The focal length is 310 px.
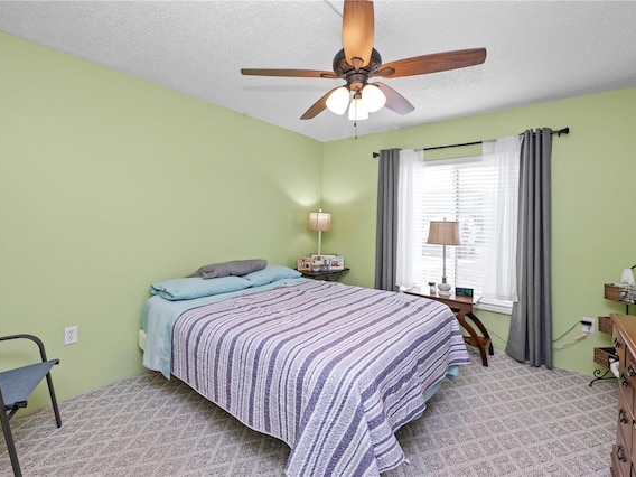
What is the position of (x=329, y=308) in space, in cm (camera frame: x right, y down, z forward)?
(9, 53, 233)

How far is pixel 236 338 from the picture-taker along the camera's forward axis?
1.80 metres

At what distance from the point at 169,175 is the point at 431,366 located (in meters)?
2.61

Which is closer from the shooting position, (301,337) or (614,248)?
(301,337)

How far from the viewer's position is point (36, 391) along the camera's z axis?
83.9 inches

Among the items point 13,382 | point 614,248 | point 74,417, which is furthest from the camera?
point 614,248

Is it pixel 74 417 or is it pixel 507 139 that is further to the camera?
pixel 507 139

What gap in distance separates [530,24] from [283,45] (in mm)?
1463

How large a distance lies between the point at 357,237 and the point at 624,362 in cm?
286

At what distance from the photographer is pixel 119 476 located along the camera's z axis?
1591mm

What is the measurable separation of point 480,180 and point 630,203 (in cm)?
116

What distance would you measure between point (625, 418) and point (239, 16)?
9.23 feet

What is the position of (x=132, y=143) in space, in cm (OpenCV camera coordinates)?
(-153, -78, 254)

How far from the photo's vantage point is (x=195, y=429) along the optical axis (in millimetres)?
1966

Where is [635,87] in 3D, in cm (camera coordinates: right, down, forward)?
(258, -123, 255)

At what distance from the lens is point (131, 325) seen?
2574 millimetres

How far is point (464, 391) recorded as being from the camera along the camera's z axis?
2.47 metres

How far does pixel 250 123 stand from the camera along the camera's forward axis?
135 inches

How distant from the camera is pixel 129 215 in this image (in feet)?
8.31

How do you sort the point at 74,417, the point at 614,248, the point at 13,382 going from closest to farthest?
the point at 13,382, the point at 74,417, the point at 614,248

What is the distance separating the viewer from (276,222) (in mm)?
3797

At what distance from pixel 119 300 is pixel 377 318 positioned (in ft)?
6.76

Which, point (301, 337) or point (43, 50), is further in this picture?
point (43, 50)
